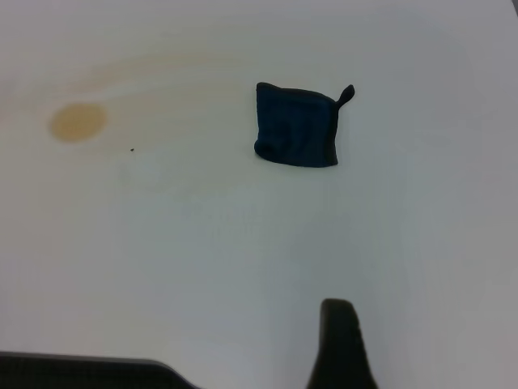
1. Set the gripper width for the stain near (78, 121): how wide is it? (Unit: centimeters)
Somewhere near 6.8 cm.
